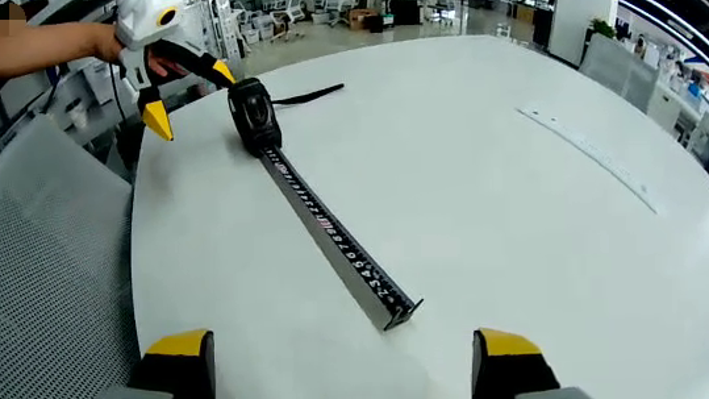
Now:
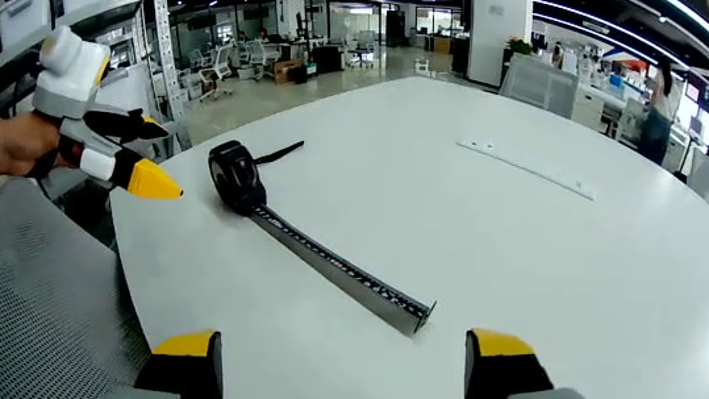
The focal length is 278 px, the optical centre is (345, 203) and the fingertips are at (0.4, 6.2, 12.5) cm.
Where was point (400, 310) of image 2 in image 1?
[379, 299]
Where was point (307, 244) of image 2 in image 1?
[304, 196]
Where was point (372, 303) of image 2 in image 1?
[352, 282]
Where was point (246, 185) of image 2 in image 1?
[258, 125]
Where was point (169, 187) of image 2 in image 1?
[163, 126]
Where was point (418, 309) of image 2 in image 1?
[400, 302]
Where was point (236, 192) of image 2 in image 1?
[249, 132]
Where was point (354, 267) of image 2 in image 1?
[346, 233]
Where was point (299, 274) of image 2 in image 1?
[287, 229]
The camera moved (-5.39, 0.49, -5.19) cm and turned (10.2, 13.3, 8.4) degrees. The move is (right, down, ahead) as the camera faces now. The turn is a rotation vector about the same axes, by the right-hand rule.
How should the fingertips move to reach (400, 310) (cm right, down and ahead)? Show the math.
In image 1: (379, 299)
Lens distortion: small
Without the rotation = (379, 299) rotated by (-10.2, -13.3, -8.4) degrees = (333, 356)
Parallax in x = 333 − 400 = -67 px
Pixels from centre = 333 − 345 = -12 px
Depth = (focal length × move right − pixels from centre × move ahead) ÷ parallax = (278 × (-5.39) − (-12) × (-5.19)) ÷ (-67) = (-1498.42 − 62.28) ÷ (-67) = -1560.7 ÷ (-67) = 23.3 cm
Right of the camera ≈ 4.9 cm
Down from the camera ≈ 9.6 cm
Offset = (right, down, depth) − fingertips = (4.9, 9.6, 23.3) − (0.4, 6.2, 12.5) = (4.5, 3.4, 10.8) cm
Would closing now pinch that exact spot? no
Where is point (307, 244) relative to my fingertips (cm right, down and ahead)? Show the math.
In image 1: (304, 196)
Lens distortion: small
Without the rotation = (304, 196) rotated by (-10.2, -13.3, -8.4) degrees = (237, 259)
Parallax in x = 237 − 307 = -70 px
Pixels from centre = 237 − 345 = -108 px
Depth = (focal length × move right − pixels from centre × move ahead) ÷ parallax = (278 × (-5.39) − (-108) × (-5.19)) ÷ (-70) = (-1498.42 − 560.52) ÷ (-70) = -2058.94 ÷ (-70) = 29.4 cm
Right of the camera = (x − centre x) × depth ÷ focal length = (307 − 345) × 29.4 ÷ 278 = -4.0 cm
Down from the camera = (y − centre y) × depth ÷ focal length = (244 − 203) × 29.4 ÷ 278 = 4.3 cm
Offset = (right, down, depth) − fingertips = (-4.0, 4.3, 29.4) − (0.4, 6.2, 12.5) = (-4.4, -1.9, 16.9) cm
Would closing now pinch that exact spot? no
